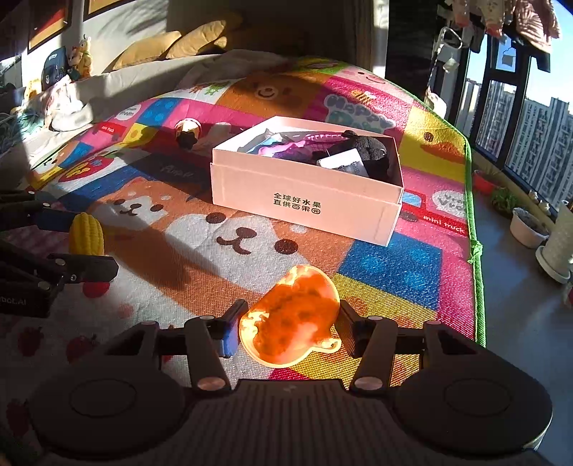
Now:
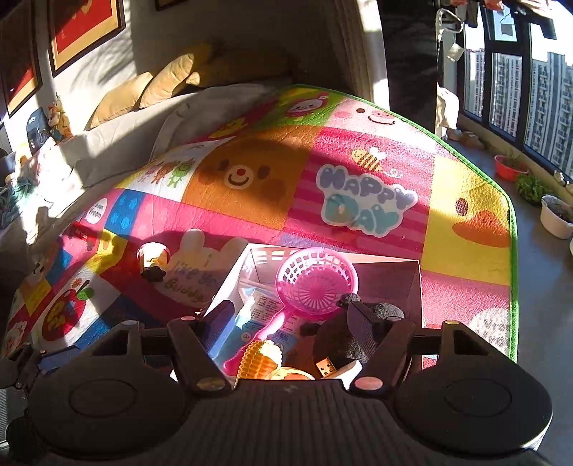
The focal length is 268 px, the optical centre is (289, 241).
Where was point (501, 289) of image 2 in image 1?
[457, 183]
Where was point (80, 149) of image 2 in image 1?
[97, 87]
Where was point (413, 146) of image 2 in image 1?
[396, 97]
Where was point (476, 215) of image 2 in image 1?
[439, 143]
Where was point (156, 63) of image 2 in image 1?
[185, 26]
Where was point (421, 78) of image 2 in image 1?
[414, 76]
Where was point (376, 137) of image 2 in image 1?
[370, 86]
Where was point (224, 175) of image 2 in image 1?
[255, 90]
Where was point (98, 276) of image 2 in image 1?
[126, 148]
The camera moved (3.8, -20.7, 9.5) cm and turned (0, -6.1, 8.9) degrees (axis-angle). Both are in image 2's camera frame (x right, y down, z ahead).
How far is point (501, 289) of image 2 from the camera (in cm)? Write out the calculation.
Match in image 1: (457, 183)
Lens distortion: too large to triangulate
Estimated depth ≈ 25.9 cm
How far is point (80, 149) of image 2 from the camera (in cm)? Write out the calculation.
Match in image 1: (97, 87)
Lens distortion: too large to triangulate
Estimated depth ≈ 109.4 cm
